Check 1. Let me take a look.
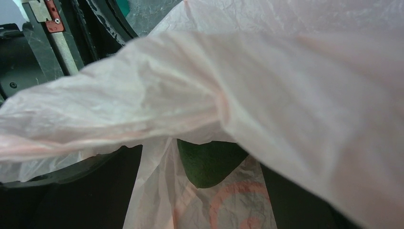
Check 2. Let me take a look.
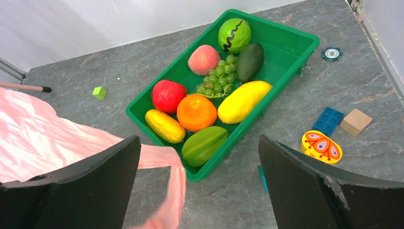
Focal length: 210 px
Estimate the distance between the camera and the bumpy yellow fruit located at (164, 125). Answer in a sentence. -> Measured from the camera, the bumpy yellow fruit located at (164, 125) is 423 millimeters away.
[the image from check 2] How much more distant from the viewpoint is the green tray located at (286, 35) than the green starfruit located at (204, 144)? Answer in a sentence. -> The depth of the green tray located at (286, 35) exceeds that of the green starfruit located at (204, 144) by 69 millimeters.
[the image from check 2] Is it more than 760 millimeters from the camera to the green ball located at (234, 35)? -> no
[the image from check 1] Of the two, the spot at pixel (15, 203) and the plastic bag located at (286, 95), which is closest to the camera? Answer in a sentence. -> When the spot at pixel (15, 203) and the plastic bag located at (286, 95) are compared by distance to the camera, the closer is the spot at pixel (15, 203).
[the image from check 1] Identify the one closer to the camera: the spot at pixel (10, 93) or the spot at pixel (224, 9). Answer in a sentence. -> Checking the spot at pixel (10, 93) against the spot at pixel (224, 9), the one with less depth is the spot at pixel (10, 93).
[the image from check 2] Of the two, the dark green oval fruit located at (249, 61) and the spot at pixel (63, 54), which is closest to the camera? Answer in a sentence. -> Of the two, the dark green oval fruit located at (249, 61) and the spot at pixel (63, 54), the one nearest the camera is the dark green oval fruit located at (249, 61).
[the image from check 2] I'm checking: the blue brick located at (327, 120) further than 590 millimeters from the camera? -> no
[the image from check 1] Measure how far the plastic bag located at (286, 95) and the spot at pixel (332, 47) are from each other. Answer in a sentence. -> The vector from the plastic bag located at (286, 95) to the spot at pixel (332, 47) has a length of 49 millimeters.
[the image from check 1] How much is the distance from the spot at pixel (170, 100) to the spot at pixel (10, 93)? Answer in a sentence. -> The direct distance between the spot at pixel (170, 100) and the spot at pixel (10, 93) works out to 96 millimeters.
